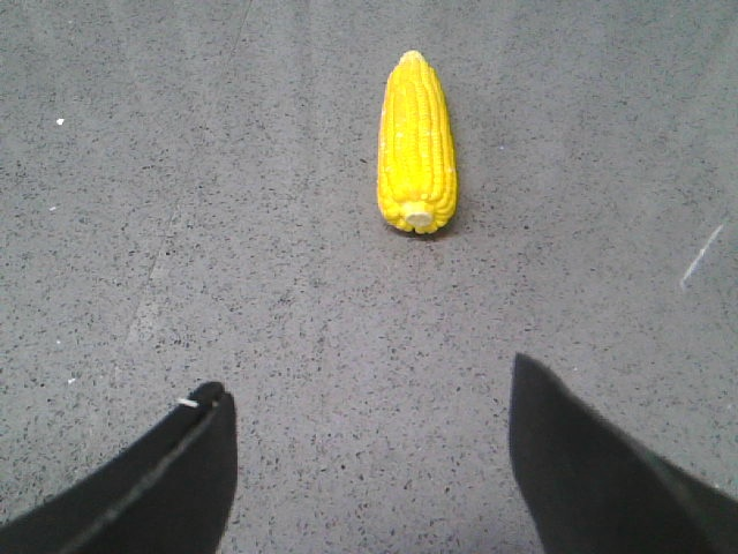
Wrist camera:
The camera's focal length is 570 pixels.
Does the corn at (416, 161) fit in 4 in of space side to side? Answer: Yes
